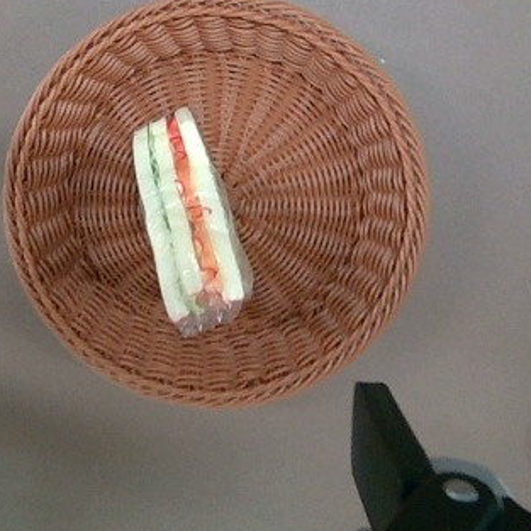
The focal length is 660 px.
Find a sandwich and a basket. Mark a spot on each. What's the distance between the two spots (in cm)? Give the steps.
Sandwich: pixel (190, 217), depth ≈ 41.6 cm
Basket: pixel (345, 102), depth ≈ 47.0 cm
Offset across the image ≈ 13.4 cm
Depth offset = 47.0 - 41.6 = 5.4 cm
Distance = √(offset across the image² + depth offset²) = √(13.4² + 5.4²) = 14.4 cm
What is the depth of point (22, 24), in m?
0.488
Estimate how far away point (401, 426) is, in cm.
12.6
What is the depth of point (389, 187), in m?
0.466
